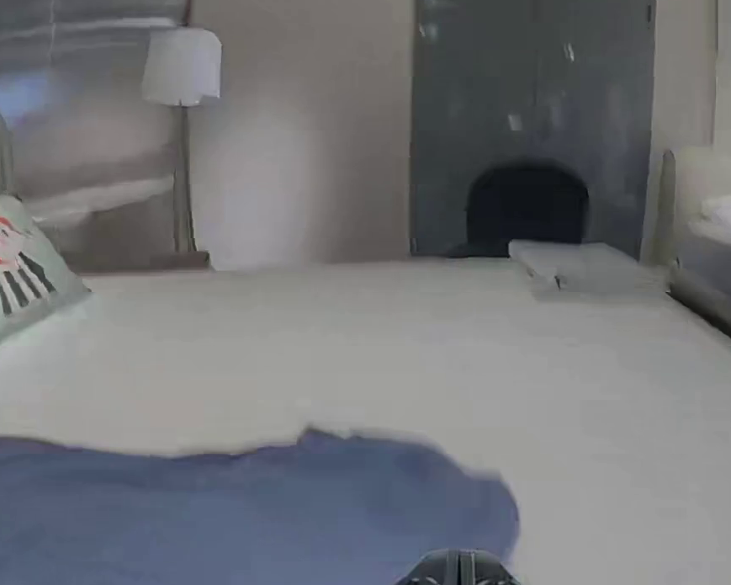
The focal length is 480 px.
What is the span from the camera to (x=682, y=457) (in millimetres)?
374

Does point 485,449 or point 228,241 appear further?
point 228,241

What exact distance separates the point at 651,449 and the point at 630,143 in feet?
8.798

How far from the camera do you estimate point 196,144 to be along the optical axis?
282.7 cm

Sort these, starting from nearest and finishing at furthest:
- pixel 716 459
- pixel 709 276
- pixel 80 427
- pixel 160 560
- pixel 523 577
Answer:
pixel 523 577 → pixel 160 560 → pixel 716 459 → pixel 80 427 → pixel 709 276

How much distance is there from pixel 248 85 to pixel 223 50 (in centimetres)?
29.7

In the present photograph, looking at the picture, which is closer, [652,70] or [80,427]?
[80,427]

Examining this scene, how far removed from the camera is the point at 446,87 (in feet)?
8.453

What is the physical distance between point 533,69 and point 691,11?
114.5 centimetres

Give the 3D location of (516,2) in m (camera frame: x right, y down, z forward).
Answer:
(0.772, -1.709, 2.384)

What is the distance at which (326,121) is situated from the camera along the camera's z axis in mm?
2703

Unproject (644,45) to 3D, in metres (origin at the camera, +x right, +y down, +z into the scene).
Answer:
(1.569, -1.553, 2.310)

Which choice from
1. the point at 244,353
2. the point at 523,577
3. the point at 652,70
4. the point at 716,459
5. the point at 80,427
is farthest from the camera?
the point at 652,70

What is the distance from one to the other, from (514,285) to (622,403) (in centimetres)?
52.4

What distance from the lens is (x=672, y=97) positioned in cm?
236.2

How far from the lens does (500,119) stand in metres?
2.585

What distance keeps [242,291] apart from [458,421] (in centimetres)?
71.5

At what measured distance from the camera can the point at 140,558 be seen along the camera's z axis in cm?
32.0

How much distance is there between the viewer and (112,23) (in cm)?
197.3

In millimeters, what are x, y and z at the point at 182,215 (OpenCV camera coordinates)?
(-1109, -473, 2774)

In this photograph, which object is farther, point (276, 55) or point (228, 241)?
point (228, 241)

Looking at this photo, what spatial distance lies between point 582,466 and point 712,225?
99.10 inches

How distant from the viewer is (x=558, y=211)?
1.747 metres
